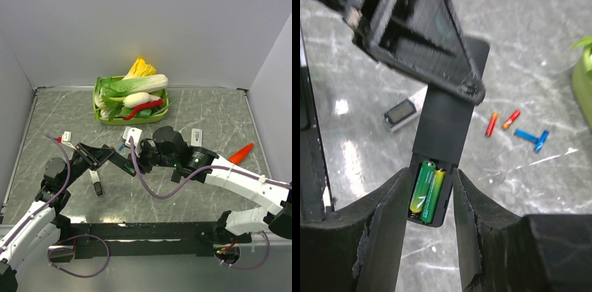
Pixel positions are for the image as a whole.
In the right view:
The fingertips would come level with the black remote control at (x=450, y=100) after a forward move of 6 centimetres.
